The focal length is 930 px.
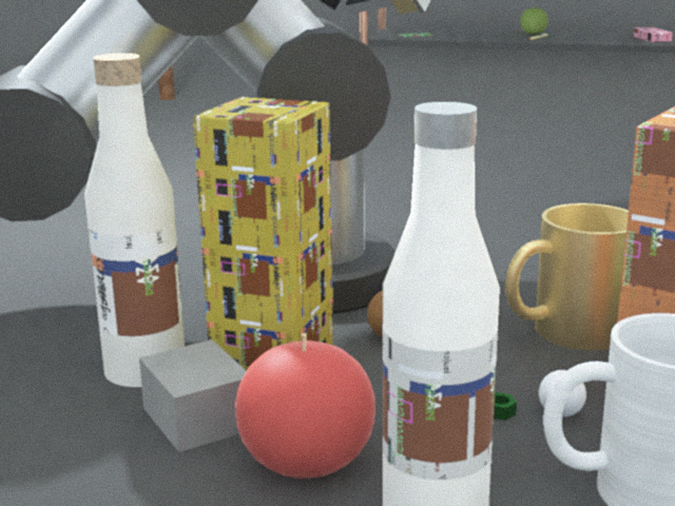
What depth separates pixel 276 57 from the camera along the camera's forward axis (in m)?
0.720

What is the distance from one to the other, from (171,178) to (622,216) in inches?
25.32

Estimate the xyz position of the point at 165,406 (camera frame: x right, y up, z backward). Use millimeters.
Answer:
(-111, -98, -600)

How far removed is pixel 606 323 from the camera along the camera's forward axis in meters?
0.711

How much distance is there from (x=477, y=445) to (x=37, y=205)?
404 mm

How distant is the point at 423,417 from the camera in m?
0.477

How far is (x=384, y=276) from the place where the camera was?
2.645 feet

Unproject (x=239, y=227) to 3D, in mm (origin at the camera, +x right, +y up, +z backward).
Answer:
(-67, 18, -637)

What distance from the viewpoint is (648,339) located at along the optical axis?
1.786 ft

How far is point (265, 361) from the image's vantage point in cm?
55.0

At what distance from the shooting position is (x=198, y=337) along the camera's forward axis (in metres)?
0.751

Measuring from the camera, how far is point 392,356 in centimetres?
47.9

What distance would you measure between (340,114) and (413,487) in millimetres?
344

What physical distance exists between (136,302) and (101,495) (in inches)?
5.89

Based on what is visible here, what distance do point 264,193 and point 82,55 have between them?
201mm

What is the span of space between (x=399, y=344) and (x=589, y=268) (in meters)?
0.276

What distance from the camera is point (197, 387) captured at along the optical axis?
591mm

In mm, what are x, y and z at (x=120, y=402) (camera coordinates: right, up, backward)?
(-151, -104, -654)
